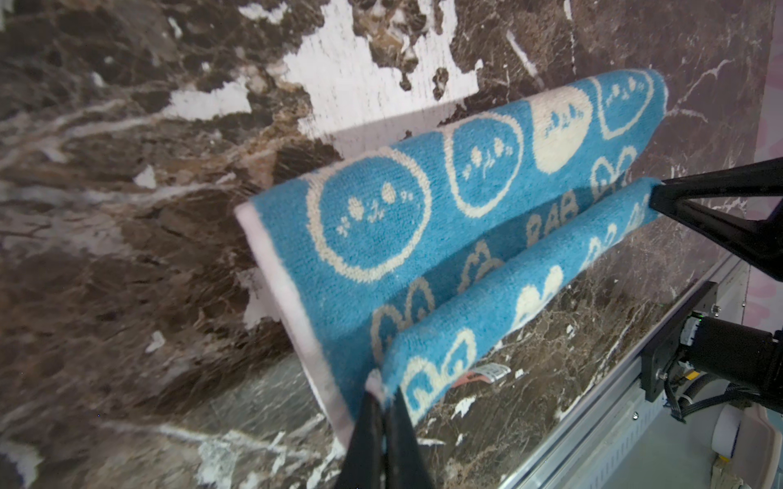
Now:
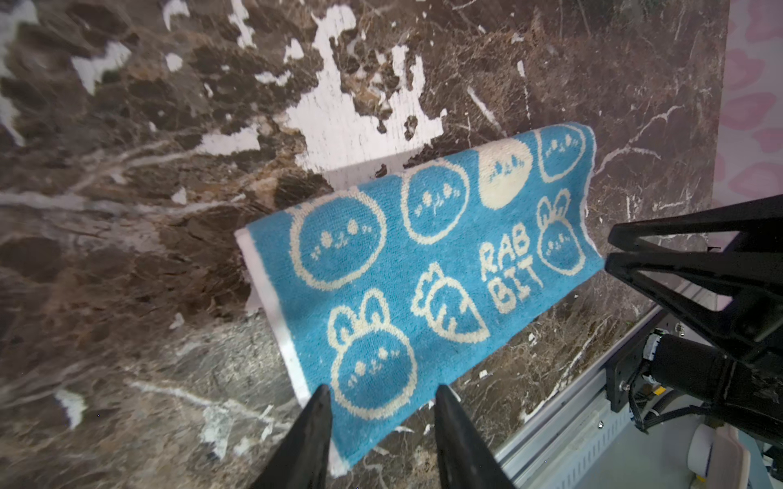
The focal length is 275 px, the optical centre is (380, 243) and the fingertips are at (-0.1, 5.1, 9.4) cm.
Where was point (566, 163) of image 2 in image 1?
[629, 113]
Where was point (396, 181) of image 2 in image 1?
[436, 136]
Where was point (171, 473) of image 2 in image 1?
out of view
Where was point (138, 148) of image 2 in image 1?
[80, 111]
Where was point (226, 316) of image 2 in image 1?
[219, 331]
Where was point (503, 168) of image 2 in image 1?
[560, 119]
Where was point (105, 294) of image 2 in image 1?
[51, 313]
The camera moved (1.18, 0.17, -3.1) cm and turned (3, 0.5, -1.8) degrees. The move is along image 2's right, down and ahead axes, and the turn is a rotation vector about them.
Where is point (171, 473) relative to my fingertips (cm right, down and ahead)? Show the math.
In image 1: out of view, so can't triangulate
Depth ≈ 13.0 cm
Right of the camera ≈ -9.9 cm
Down from the camera ≈ 10.2 cm
From the fingertips = (right, down, depth) - fingertips = (-9.9, 10.2, 13.0) - (-0.1, 5.1, 9.4) = (-9.8, 5.1, 3.6) cm
Would the fingertips close on that exact spot? no
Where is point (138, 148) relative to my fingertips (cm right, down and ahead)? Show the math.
In image 1: (80, 111)
Lens distortion: small
Corrected for the turn = (80, 111) rotated by (-3, -0.5, 1.8) degrees = (86, 118)
Parallax in x = 86 - 138 = -52 px
Pixels from centre = 86 - 380 = -294 px
Depth = (focal length × move right - pixels from centre × move ahead) / parallax = (275 × 1.18 - (-294) × (-3.1)) / (-52) = (324.5 - 911.4) / (-52) = -586.9 / (-52) = 11.3 cm
Right of the camera ≈ -10.0 cm
Down from the camera ≈ -3.7 cm
From the fingertips = (right, down, depth) - fingertips = (-10.0, -3.7, 11.3) - (-0.1, 5.1, 9.4) = (-9.9, -8.8, 1.9) cm
Would the fingertips close on that exact spot? no
